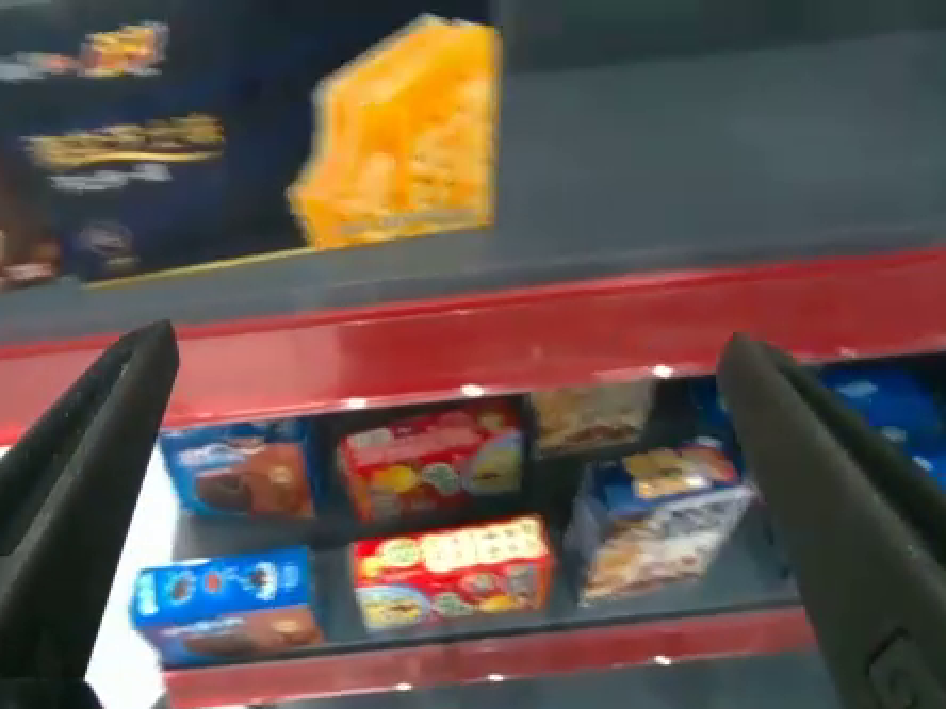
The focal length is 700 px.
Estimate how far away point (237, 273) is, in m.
0.267
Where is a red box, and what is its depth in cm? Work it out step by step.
Pixel: (457, 573)
Edge pixels: (357, 588), (553, 558)
Size in pixels = √((553 − 357)² + (588 − 558)²) = 198 px
Real size ≈ 15.0 cm
Distance = focal length × real size / size in pixels = 700 × 15.0 / 198 = 53.0 cm
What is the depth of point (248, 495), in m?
0.634
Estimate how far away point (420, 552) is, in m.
0.536
